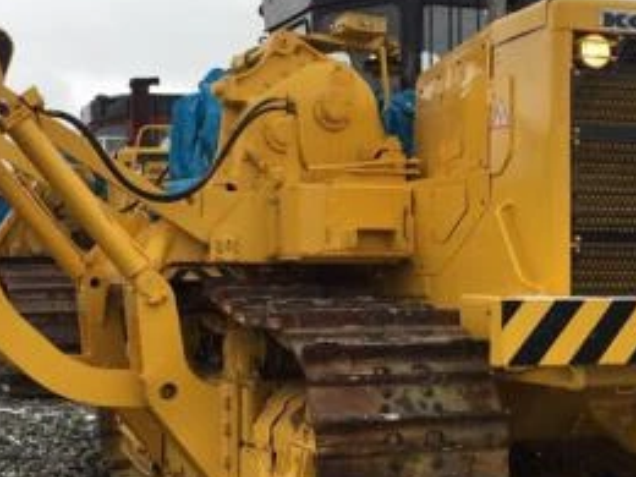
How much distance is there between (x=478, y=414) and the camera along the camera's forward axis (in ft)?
15.0

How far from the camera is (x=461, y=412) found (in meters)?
4.54

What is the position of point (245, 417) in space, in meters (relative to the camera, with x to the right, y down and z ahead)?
(-0.29, 0.71, 5.50)

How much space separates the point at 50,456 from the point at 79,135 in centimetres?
333

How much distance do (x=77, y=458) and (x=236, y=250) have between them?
303cm

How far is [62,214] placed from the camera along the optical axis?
7232 mm

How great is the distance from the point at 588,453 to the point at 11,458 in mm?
3802

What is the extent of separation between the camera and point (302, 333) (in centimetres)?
474

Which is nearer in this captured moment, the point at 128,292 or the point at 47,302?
the point at 128,292

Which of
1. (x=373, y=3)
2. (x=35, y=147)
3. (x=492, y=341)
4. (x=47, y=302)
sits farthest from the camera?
(x=47, y=302)

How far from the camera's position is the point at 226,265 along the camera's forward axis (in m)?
6.14

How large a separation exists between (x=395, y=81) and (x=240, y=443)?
206 centimetres

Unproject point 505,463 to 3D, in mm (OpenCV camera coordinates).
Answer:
(622, 747, 4560)

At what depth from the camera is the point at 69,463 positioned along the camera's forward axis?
843 centimetres

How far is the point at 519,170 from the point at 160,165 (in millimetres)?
3383

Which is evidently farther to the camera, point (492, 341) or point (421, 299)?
point (421, 299)

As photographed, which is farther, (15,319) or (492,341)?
(15,319)

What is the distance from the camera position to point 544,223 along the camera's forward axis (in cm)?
497

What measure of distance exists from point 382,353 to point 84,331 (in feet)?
9.33

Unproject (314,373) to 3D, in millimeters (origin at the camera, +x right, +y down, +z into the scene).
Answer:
(-11, 439, 4508)

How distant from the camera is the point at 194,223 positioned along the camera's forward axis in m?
6.13

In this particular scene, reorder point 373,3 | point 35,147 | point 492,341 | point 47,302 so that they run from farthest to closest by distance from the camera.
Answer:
1. point 47,302
2. point 373,3
3. point 35,147
4. point 492,341

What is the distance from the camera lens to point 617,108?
5.06m
